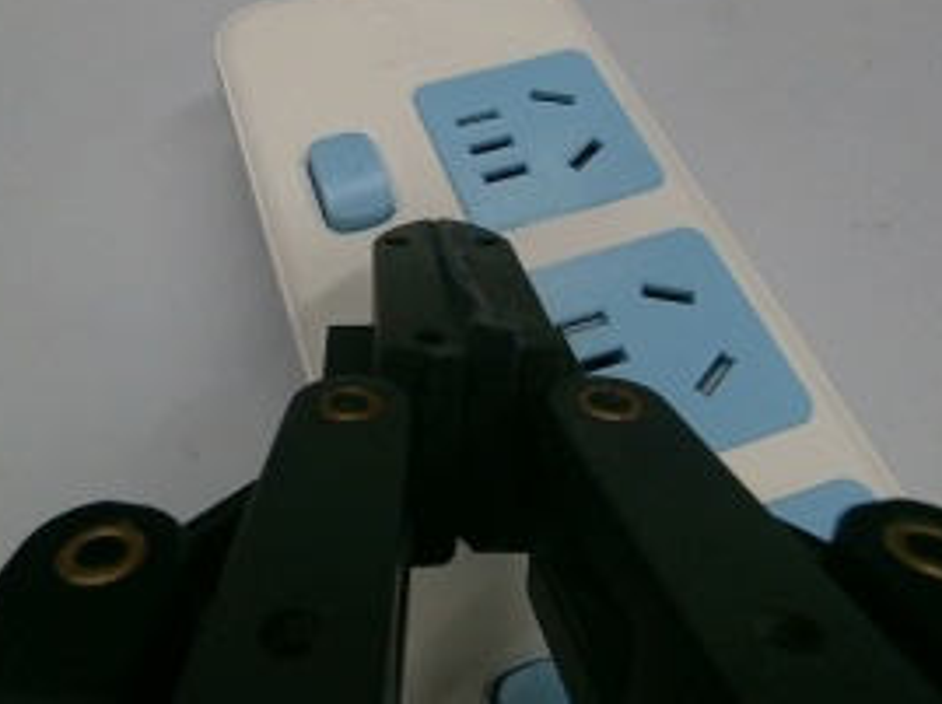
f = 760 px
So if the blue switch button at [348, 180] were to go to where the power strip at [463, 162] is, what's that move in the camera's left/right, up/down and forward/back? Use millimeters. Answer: right 19 mm, up 3 mm and forward 4 mm
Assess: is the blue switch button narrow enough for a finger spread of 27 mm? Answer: yes
